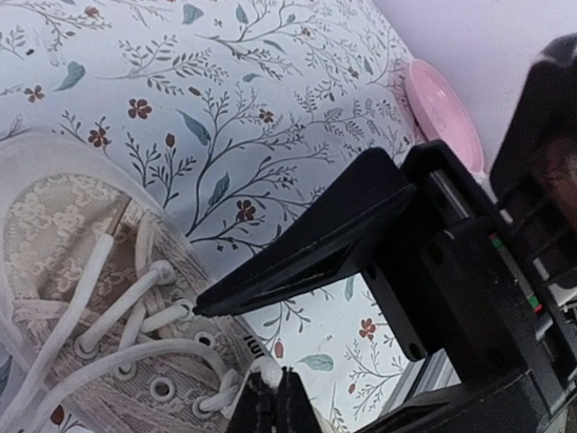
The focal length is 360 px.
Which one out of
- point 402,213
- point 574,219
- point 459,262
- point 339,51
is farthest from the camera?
point 339,51

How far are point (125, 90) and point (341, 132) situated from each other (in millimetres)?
203

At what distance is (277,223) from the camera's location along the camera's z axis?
246 mm

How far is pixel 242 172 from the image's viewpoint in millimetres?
243

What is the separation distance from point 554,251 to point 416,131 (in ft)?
1.363

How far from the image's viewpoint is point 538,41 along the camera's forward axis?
1.531 feet

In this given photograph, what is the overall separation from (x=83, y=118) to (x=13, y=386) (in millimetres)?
150

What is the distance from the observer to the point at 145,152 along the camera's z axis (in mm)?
201

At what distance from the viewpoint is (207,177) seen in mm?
223

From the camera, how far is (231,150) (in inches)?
9.57

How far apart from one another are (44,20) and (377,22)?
51.7cm

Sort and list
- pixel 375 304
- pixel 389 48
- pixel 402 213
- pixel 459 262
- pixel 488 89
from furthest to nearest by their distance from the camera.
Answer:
pixel 488 89, pixel 389 48, pixel 375 304, pixel 402 213, pixel 459 262

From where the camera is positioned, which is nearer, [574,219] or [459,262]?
[574,219]

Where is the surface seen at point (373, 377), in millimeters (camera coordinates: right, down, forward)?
(65, 123, 252)

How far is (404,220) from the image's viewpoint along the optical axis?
0.135m

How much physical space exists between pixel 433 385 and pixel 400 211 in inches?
10.00

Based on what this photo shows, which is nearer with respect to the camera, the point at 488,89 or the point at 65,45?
the point at 65,45

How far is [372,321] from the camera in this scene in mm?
272

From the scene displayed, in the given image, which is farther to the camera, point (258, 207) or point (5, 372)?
point (258, 207)

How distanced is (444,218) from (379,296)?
50mm

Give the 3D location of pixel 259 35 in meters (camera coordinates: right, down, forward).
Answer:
(-0.027, -0.173, 0.313)

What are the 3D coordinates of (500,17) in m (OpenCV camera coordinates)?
(0.375, -0.342, 0.486)

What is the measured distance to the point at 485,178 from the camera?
588mm
